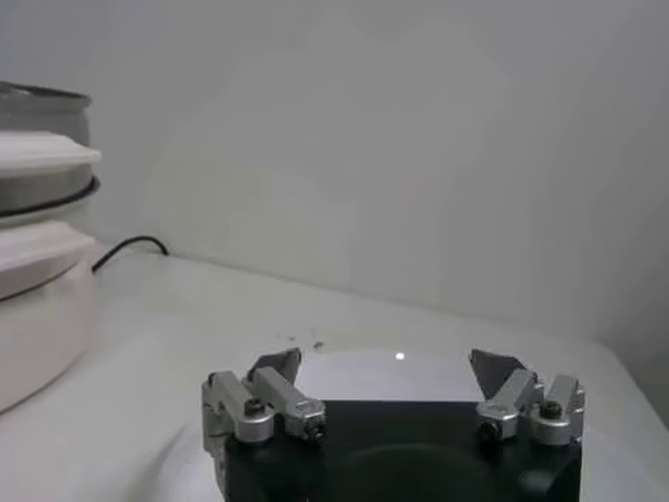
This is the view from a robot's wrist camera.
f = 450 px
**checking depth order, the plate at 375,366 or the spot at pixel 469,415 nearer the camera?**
The spot at pixel 469,415.

